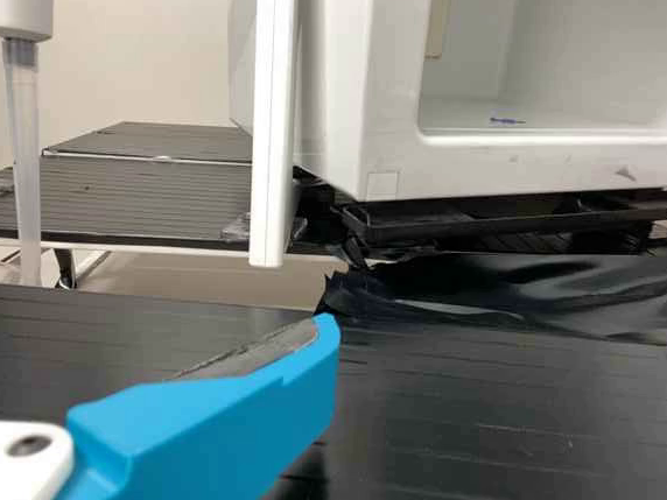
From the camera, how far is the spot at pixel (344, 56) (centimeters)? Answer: 27.7
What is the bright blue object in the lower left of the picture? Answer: It is a finger or jaw of the gripper, with a grey pad on its upper surface.
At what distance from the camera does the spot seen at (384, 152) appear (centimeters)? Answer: 28.4
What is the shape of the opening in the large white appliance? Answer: Rectangular with rounded corners
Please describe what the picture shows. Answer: The picture shows a blue gripper finger in front of a white box-like appliance with its door open, surrounded by black, ridged surfaces and some loose black sheeting.
